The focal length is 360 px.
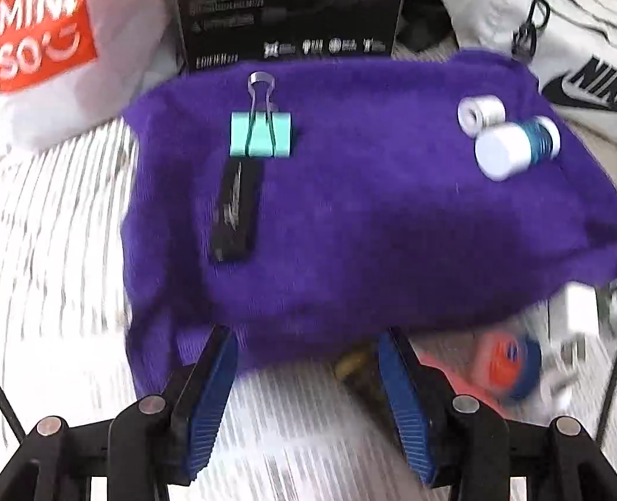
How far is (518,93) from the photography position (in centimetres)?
27.3

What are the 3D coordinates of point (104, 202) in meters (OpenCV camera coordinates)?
(-0.144, -0.033, 0.225)

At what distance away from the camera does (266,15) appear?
0.886ft

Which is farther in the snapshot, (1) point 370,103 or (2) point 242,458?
(1) point 370,103

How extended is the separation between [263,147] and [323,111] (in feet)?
0.21

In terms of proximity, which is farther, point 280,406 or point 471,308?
point 471,308

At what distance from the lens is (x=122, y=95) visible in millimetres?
254

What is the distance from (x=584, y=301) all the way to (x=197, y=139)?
0.27 meters

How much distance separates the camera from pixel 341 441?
0.15m

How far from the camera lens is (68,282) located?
0.626ft

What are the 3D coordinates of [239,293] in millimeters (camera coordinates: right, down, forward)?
(-36, 23, 187)

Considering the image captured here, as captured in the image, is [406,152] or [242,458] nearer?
[242,458]

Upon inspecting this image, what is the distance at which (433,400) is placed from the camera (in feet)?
0.25

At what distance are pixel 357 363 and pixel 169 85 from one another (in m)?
0.23

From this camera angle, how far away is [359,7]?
28.1 centimetres

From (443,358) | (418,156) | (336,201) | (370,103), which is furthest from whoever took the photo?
(370,103)

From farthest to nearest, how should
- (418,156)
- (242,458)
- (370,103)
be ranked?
(370,103) → (418,156) → (242,458)

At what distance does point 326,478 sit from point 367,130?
0.23 metres

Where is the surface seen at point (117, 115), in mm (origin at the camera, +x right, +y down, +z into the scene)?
(-168, -118, 270)

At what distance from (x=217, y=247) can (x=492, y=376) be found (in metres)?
0.16

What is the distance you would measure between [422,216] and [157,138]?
0.579 ft

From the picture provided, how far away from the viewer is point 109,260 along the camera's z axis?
0.20m

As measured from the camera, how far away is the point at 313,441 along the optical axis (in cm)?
15.3
